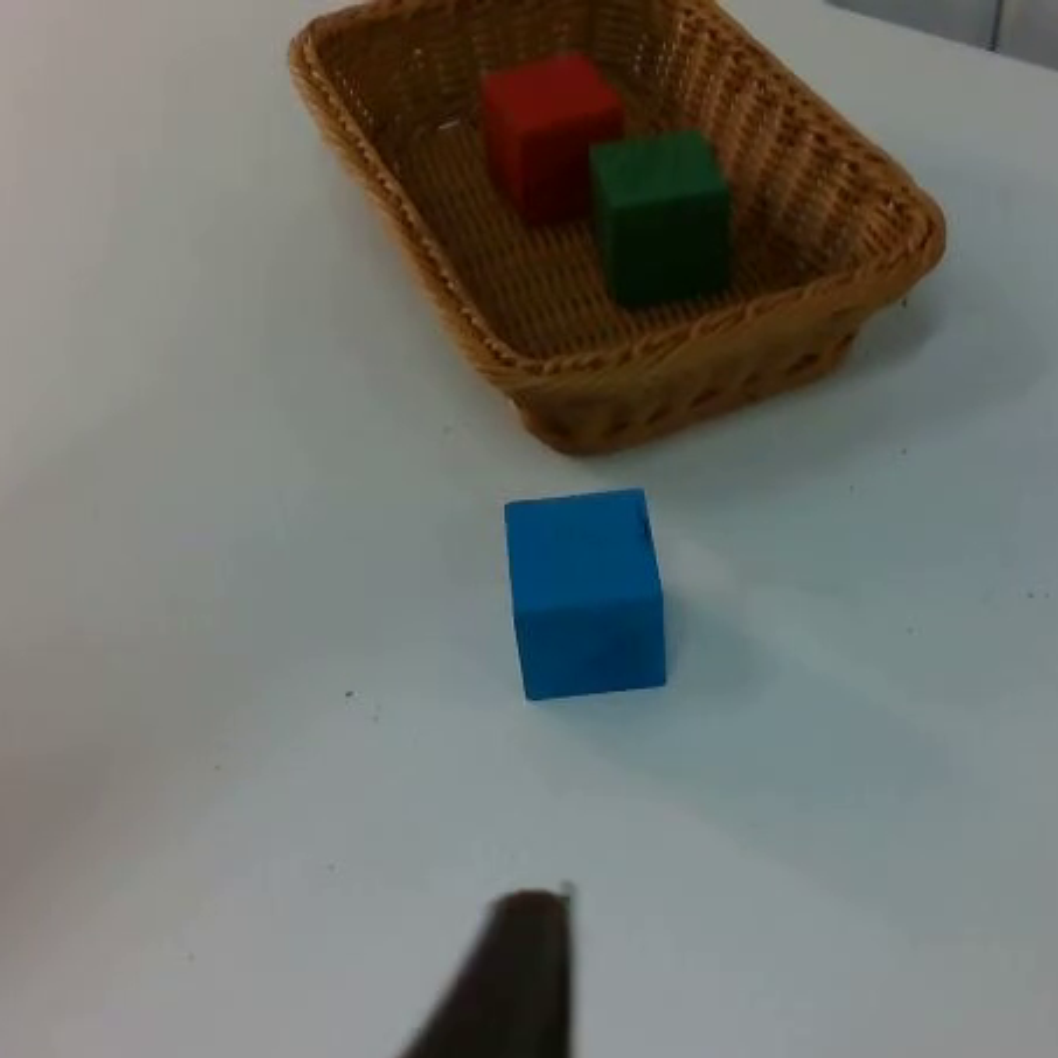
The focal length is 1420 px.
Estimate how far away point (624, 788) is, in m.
0.461
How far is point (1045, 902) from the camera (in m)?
0.427
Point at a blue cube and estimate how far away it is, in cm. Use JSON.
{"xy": [585, 592], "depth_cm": 45.2}
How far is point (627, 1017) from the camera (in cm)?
40.9
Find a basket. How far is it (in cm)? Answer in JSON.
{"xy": [615, 384], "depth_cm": 50.6}
